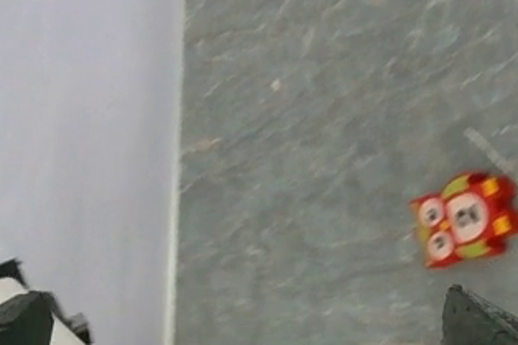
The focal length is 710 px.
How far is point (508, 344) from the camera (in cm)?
11.1
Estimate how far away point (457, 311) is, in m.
0.141
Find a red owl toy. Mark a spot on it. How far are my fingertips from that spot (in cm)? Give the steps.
Where the fingertips would meet: pixel (243, 307), depth ≈ 14.9 cm
Red owl toy: pixel (469, 216), depth ≈ 45.1 cm
Ahead = object depth - fingertip depth = 45.1 - 14.9 = 30.2 cm
Right of the fingertips ≈ 14.1 cm
Down from the fingertips ≈ -2.3 cm
Distance = √(ahead² + right² + down²) = √(30.2² + 14.1² + (-2.3)²) = 33.4 cm
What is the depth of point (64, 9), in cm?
73.0
